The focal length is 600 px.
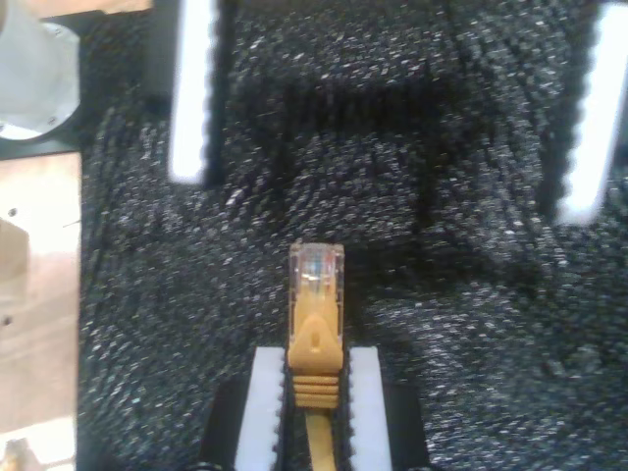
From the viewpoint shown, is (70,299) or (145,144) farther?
(70,299)

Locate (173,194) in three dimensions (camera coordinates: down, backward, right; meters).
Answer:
(-0.031, -0.476, -0.118)

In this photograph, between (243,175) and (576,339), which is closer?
(576,339)

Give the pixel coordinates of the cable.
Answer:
(317, 294)

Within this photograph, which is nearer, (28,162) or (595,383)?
(595,383)

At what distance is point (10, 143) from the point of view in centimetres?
59.6

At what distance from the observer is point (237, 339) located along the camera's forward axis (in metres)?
0.447

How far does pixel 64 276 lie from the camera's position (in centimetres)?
56.3

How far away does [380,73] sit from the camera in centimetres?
47.1

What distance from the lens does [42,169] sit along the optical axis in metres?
0.590

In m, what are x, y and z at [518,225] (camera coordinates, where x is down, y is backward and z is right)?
(-0.006, -0.439, 0.144)

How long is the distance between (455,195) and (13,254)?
1.369ft

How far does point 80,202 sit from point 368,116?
9.54 inches

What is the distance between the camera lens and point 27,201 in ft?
1.921

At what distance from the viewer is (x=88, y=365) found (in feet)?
1.519

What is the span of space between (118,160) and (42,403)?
23.5 centimetres

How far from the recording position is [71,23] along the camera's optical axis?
2.014ft

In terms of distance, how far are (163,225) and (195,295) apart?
6.3 centimetres
